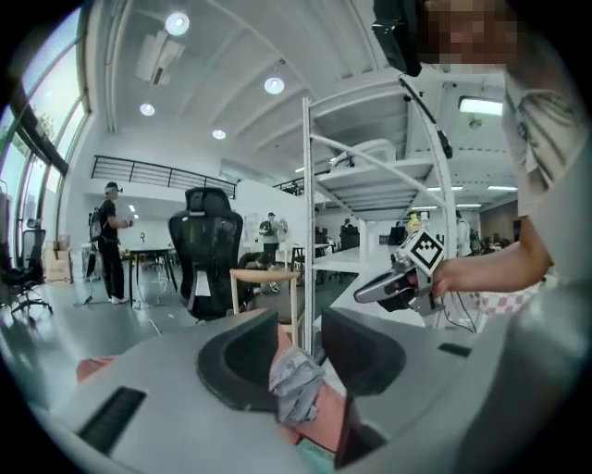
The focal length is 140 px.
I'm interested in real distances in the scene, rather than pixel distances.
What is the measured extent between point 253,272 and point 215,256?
34.6 centimetres

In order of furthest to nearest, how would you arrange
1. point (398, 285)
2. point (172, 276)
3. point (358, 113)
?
point (172, 276) → point (358, 113) → point (398, 285)

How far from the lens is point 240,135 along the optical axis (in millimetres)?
5344

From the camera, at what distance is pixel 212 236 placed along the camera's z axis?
0.76m

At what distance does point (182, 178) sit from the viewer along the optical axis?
429.1 centimetres

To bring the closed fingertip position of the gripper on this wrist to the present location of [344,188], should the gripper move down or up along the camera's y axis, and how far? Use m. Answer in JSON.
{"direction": "up", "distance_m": 0.343}

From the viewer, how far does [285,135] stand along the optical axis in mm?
5502

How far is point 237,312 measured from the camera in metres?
0.68

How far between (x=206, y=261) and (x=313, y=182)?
0.77m

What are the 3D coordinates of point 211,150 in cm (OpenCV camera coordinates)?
(-387.7, -386.3, 505.4)

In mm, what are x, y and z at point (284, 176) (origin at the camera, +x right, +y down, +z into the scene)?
(-796, -3522, 7715)

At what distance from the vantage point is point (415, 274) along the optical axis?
219mm

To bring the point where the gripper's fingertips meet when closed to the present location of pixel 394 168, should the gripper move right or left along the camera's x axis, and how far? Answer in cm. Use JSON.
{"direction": "right", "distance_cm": 35.9}

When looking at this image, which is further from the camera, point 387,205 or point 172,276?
point 172,276

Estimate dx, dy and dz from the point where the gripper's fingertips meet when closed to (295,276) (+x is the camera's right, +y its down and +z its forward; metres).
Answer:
(-0.020, 0.133, 0.528)

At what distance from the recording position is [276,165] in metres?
7.46

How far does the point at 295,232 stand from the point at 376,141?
144.47 inches

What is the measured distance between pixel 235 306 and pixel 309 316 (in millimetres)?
406

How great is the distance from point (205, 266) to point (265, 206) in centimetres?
436.2

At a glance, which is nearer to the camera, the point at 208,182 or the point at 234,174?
the point at 208,182

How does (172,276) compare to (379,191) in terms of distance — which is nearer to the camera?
(379,191)

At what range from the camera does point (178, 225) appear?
0.70 metres

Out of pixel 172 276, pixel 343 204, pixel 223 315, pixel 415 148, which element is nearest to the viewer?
pixel 223 315

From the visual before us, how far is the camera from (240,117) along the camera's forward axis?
14.031ft

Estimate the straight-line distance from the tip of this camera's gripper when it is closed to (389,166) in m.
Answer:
0.58

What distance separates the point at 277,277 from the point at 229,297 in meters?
0.48

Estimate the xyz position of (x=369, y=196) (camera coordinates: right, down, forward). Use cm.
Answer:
(52.0, -29.2, 93.1)
